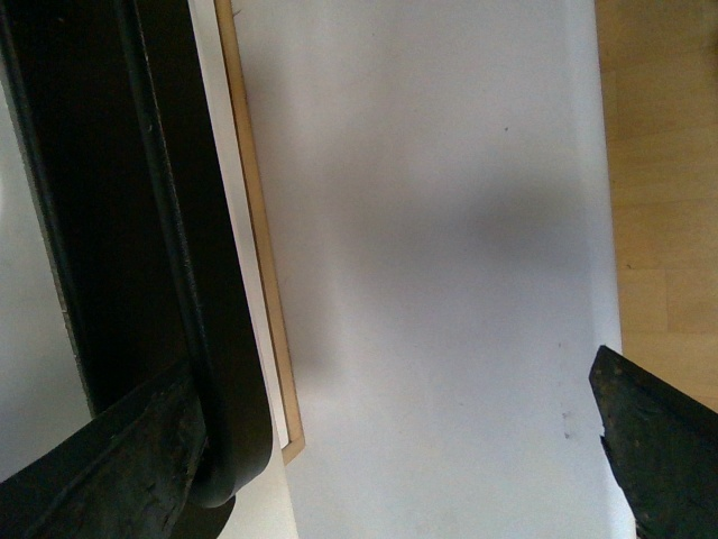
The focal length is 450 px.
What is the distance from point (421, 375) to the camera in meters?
0.26

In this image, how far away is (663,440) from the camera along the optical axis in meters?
0.08

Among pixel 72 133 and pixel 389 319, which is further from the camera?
pixel 389 319

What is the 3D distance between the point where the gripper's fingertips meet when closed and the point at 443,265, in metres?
0.14

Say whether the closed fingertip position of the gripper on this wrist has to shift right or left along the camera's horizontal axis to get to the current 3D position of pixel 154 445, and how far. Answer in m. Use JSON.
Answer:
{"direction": "left", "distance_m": 0.045}

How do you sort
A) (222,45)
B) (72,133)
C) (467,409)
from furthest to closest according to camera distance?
(222,45) > (467,409) > (72,133)

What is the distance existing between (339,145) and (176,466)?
0.676 ft

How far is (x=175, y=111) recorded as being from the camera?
8.3 centimetres

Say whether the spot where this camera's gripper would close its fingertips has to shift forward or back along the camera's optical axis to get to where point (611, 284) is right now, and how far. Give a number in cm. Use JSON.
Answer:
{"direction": "forward", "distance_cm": 10.0}

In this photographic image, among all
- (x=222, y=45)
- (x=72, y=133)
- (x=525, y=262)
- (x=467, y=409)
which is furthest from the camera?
(x=222, y=45)

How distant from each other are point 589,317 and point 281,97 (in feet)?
0.68

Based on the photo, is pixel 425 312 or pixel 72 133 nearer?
pixel 72 133

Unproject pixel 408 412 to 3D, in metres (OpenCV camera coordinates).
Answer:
(0.030, 0.081, 0.266)

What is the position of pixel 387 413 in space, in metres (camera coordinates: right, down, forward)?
(0.017, 0.084, 0.272)

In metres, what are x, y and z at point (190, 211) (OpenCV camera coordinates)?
(-0.032, -0.012, 0.084)

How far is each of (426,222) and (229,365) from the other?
0.17m

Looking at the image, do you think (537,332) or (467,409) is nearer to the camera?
(537,332)

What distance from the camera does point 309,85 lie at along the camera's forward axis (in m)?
0.26

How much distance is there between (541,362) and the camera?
223 millimetres

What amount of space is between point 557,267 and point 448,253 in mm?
54

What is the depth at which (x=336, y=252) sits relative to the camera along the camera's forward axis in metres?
0.27

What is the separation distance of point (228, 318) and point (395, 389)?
19.1cm

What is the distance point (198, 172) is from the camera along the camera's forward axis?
0.284 ft

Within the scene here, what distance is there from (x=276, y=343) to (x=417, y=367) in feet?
0.32

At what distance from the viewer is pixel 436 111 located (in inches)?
8.88

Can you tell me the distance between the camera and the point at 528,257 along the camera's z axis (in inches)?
8.53

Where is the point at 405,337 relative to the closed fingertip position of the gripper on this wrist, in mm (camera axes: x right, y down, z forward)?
(17, 17, 156)
